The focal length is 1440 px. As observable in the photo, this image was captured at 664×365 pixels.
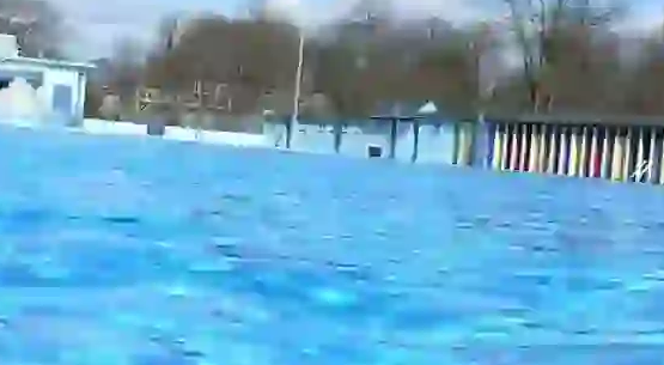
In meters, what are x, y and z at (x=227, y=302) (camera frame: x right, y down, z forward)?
(-0.41, 0.48, 5.85)

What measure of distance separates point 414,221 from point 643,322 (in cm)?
509

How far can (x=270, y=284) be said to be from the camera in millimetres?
6488

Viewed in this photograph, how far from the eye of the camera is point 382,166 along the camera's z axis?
87.4 feet

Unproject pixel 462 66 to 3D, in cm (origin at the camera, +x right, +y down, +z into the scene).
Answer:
(381, -340, 4185)

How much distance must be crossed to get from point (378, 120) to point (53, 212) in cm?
2741

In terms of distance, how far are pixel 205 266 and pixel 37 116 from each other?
30.8 meters

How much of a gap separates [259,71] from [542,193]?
28.8 meters

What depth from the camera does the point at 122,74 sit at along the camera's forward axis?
45.3 metres

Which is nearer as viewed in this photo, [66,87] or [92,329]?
[92,329]

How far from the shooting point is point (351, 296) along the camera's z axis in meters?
6.22

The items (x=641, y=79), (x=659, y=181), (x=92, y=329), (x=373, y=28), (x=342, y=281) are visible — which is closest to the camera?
(x=92, y=329)

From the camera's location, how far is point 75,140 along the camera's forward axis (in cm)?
2755

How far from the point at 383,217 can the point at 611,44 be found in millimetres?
28003

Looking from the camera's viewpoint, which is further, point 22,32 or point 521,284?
point 22,32

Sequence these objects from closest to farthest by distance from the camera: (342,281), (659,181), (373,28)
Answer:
(342,281), (659,181), (373,28)

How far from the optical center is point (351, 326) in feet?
17.7

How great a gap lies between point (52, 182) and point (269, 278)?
653 centimetres

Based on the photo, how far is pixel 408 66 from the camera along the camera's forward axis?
42871 millimetres

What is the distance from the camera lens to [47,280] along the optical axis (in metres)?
6.13

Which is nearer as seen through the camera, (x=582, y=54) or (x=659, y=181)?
(x=659, y=181)

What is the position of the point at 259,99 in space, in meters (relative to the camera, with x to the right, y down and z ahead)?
(-2.34, -2.67, 46.63)

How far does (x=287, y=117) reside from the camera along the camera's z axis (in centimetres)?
3895
